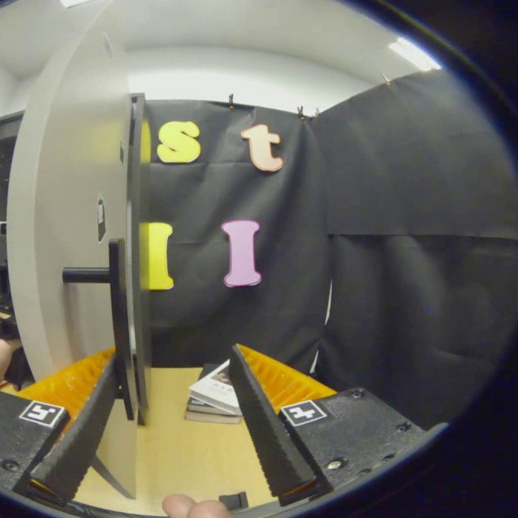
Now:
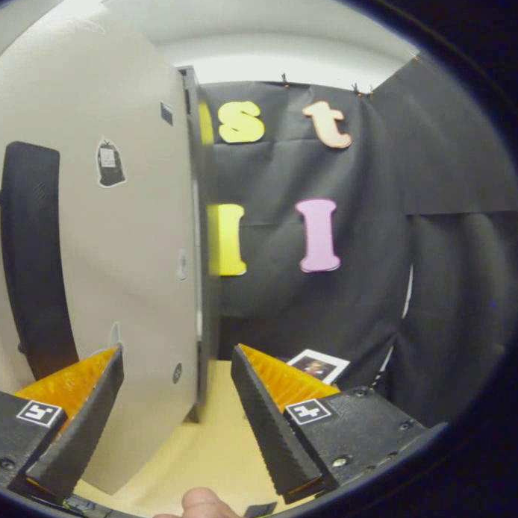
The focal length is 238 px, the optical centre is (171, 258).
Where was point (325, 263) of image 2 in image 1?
[247, 278]
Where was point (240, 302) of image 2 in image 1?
[168, 314]
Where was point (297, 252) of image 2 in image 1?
[221, 268]
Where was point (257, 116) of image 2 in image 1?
[195, 137]
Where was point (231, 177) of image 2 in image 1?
[162, 196]
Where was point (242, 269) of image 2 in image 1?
[169, 284]
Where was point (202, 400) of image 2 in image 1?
[143, 405]
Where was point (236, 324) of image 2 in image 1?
[164, 334]
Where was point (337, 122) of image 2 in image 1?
[273, 145]
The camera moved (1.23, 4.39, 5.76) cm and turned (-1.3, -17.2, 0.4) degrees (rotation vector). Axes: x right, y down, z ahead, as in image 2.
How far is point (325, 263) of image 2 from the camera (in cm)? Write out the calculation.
Same point in image 1: (247, 278)
Lens distortion: too large to triangulate
Depth by eye: about 64.9 cm
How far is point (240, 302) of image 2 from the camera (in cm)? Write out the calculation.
Same point in image 1: (168, 314)
Lens distortion: too large to triangulate
Depth by eye: about 72.1 cm
